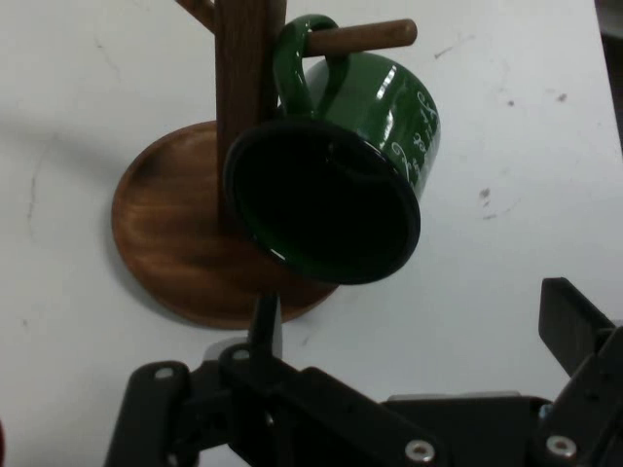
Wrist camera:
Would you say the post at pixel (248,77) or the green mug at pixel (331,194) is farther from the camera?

The green mug

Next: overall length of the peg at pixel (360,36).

4.4 cm

